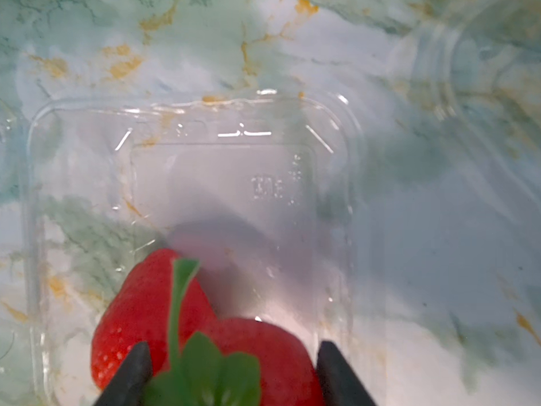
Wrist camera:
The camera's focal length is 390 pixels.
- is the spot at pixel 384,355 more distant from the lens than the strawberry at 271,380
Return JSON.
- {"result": true}
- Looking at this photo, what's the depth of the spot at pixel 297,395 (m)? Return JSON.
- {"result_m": 0.084}
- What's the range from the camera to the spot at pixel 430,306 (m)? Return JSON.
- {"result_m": 0.120}
